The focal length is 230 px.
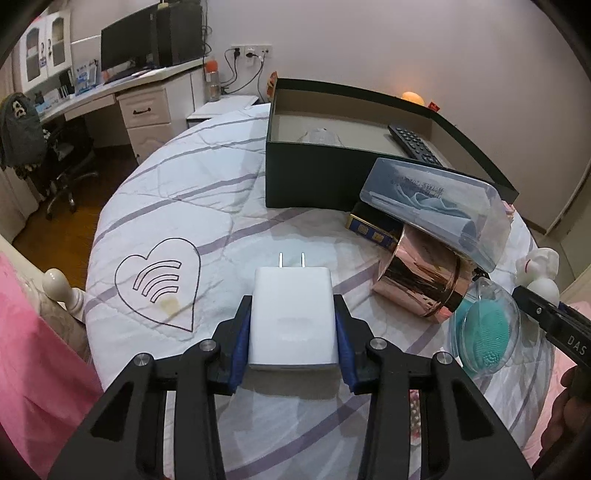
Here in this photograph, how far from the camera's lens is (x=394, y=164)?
12.1cm

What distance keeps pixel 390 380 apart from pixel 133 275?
0.151 metres

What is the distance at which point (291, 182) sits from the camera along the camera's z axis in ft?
0.513

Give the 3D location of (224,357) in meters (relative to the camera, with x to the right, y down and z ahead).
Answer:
(-0.023, 0.040, 0.071)

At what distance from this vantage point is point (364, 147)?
0.837 feet

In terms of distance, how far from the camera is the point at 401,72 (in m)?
0.936

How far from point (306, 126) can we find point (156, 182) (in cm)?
20.4

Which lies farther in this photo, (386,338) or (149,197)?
(149,197)

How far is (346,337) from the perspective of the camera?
0.273 ft

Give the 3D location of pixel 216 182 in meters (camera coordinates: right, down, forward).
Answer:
(-0.064, -0.053, 0.186)

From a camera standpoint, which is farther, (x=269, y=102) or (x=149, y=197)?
(x=269, y=102)

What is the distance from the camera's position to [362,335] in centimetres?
8.4

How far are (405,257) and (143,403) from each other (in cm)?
13.0

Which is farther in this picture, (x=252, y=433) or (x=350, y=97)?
(x=350, y=97)

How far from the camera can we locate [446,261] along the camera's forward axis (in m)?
0.105

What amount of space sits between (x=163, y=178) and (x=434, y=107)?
1.541 meters

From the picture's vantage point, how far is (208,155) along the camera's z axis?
21.4 cm

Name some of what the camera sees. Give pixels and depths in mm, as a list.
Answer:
- quilt [192, 192]: 176 mm
- flat white charger [293, 317]: 101 mm
